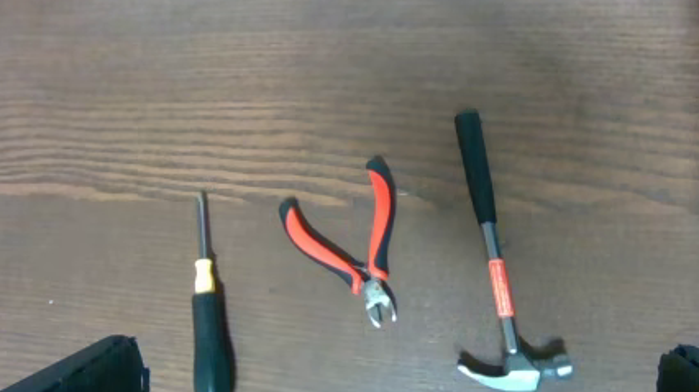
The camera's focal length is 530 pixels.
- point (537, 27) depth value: 0.374 metres
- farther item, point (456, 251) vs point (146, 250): point (146, 250)
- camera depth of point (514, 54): 0.373 metres
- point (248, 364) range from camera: 0.360 metres
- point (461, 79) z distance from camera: 0.378 metres
